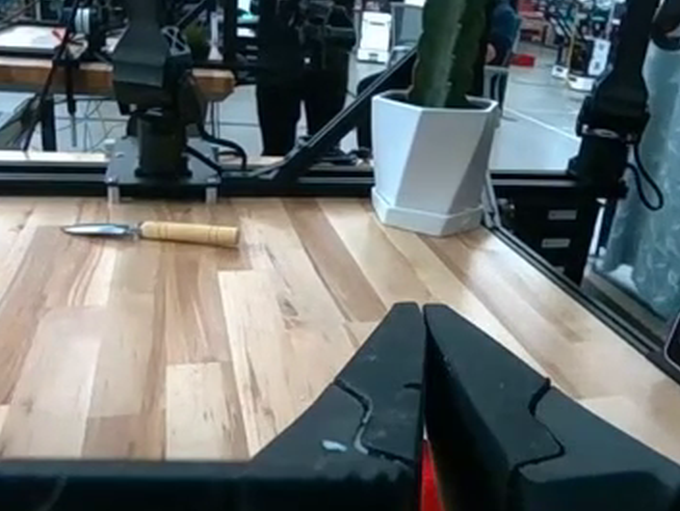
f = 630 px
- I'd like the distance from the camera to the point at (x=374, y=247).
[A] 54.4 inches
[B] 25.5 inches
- B
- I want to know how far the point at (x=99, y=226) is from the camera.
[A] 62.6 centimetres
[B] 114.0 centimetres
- A
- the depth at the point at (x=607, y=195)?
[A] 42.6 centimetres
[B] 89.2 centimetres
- B
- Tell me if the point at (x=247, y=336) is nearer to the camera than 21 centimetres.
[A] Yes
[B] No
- B
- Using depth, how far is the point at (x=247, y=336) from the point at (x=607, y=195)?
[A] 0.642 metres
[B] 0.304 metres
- A
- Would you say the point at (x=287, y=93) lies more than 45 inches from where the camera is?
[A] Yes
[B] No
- A
